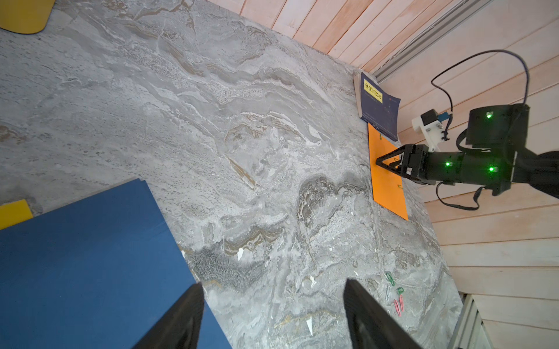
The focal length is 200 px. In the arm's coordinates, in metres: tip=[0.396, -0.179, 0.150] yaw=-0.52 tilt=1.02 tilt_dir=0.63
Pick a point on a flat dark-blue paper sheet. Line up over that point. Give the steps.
Flat dark-blue paper sheet: pixel (90, 256)
Spot straight below the gripper: (201, 281)
Error right in the picture ≈ -0.091 m
Error up in the picture ≈ 0.018 m
Picture right, in the arm's axes = (cos(yaw), sin(yaw)) = (cos(-0.52), sin(-0.52)) = (0.868, -0.497)
Picture up, in the arm's axes = (-sin(yaw), cos(yaw)) = (0.497, 0.868)
Move = error right × picture right + error up × picture up = -0.091 × (0.868, -0.497) + 0.018 × (0.497, 0.868) = (-0.070, 0.061) m
New position = tip + move = (0.396, -0.179) + (-0.070, 0.061) = (0.326, -0.118) m
Length of the move = √((-0.070)² + 0.061²) = 0.093 m
Lined up to begin with (within 0.02 m)? 0.093 ≥ 0.02, so no
